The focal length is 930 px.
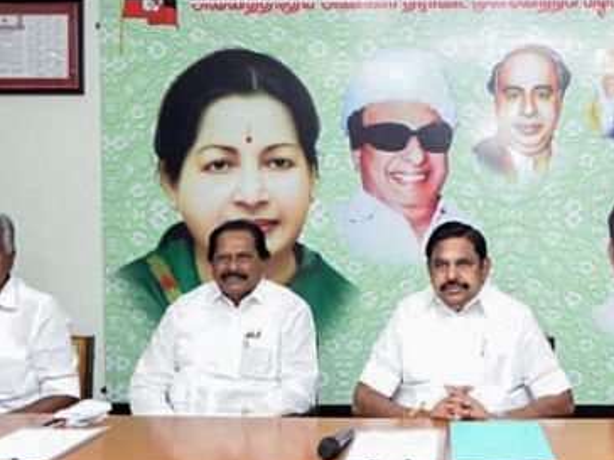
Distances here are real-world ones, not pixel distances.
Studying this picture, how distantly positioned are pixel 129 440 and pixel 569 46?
8.05 feet

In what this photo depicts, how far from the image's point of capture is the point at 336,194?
3891 mm

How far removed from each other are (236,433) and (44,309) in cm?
126

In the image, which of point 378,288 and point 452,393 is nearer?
point 452,393

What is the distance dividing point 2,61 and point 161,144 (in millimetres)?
769

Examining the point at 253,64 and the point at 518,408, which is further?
the point at 253,64

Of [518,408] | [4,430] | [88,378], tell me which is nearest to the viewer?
[4,430]

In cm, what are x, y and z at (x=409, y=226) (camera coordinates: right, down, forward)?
(43, -1, 386)

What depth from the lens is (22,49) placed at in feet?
13.3

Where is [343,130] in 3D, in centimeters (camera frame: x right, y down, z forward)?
(15, -41, 388)

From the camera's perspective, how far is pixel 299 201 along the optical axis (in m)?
3.91

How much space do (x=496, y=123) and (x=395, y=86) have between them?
0.45 m

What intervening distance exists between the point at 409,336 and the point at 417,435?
2.72 feet

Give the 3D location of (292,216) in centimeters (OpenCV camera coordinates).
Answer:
(-6, -6, 392)

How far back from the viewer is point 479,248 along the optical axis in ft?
9.87

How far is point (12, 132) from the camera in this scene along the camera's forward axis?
162 inches

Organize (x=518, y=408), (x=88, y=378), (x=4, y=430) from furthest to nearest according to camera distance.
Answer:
(x=88, y=378) → (x=518, y=408) → (x=4, y=430)

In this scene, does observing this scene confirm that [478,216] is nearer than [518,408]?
No

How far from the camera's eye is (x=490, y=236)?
381cm

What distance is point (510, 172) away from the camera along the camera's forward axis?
379cm

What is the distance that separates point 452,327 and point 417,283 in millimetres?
821

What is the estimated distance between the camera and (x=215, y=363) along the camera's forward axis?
326cm

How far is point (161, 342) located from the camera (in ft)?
10.9
